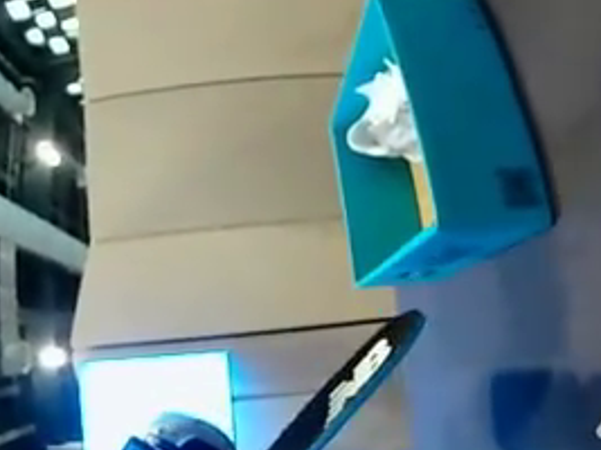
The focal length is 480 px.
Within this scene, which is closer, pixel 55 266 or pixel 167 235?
pixel 167 235

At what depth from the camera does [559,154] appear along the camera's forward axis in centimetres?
42.9

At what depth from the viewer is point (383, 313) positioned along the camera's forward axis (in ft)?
6.723

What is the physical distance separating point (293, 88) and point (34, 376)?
16.686 feet

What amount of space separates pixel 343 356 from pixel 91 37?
84.90 inches

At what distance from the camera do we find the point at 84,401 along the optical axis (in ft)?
5.623

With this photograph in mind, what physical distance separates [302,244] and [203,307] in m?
0.593

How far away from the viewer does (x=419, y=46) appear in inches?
19.14

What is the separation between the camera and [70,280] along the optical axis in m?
5.899

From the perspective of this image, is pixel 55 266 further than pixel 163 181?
Yes

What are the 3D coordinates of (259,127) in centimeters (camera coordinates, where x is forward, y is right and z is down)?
(249.2, -20.6, -52.5)

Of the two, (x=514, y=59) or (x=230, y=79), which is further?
(x=230, y=79)

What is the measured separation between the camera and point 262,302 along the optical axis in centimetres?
207.3

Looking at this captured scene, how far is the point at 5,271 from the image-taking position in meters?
4.941

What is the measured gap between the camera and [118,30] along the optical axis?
93.21 inches

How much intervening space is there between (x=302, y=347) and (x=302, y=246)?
0.548m

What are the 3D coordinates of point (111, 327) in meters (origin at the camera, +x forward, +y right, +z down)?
(1.932, -0.829, 0.441)
